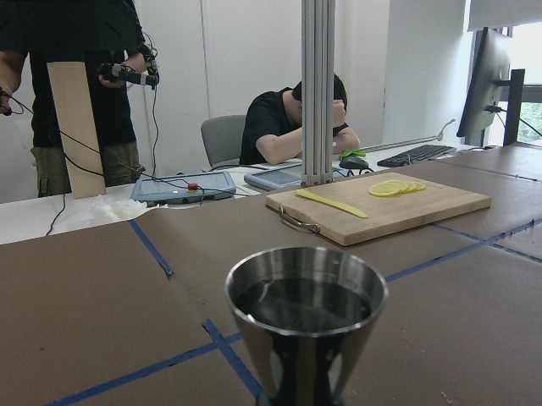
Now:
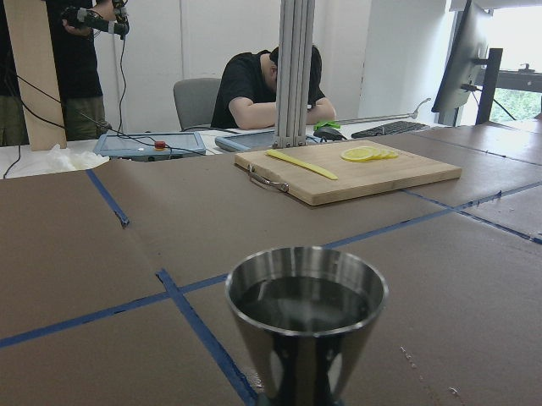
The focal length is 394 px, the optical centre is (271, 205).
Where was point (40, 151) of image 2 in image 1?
[82, 199]
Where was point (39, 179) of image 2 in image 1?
[87, 232]
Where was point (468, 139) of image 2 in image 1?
[497, 163]
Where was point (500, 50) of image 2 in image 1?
[522, 71]
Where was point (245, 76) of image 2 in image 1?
[269, 116]
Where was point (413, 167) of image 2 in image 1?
[442, 199]
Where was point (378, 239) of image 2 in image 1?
[412, 279]
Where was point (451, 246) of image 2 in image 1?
[486, 283]
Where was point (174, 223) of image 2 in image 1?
[215, 271]
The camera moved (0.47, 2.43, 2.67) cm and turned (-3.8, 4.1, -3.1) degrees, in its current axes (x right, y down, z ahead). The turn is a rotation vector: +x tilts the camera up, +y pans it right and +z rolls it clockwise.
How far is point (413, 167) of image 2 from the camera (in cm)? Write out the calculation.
Match in image 1: (442, 199)
Lens distortion: small
Corrected for the turn = (442, 199) rotated by (3.8, -4.1, 3.1) degrees = (411, 182)
Disparity in y = 182 - 167 = 15 px
Pixels from centre = 182 - 205 = -23 px
Depth = (focal length * move down - pixels from centre * move ahead) / disparity = (394 * 2.43 - (-23) * 2.67) / 15 = (957.42 - (-61.41)) / 15 = 1018.83 / 15 = 67.9 cm
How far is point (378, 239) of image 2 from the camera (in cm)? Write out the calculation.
Match in image 1: (412, 279)
Lens distortion: small
Corrected for the turn = (412, 279) rotated by (3.8, -4.1, 3.1) degrees = (376, 257)
Disparity in y = 257 - 239 = 18 px
Pixels from centre = 257 - 205 = 52 px
Depth = (focal length * move down - pixels from centre * move ahead) / disparity = (394 * 2.43 - 52 * 2.67) / 18 = (957.42 - 138.84) / 18 = 818.58 / 18 = 45.5 cm
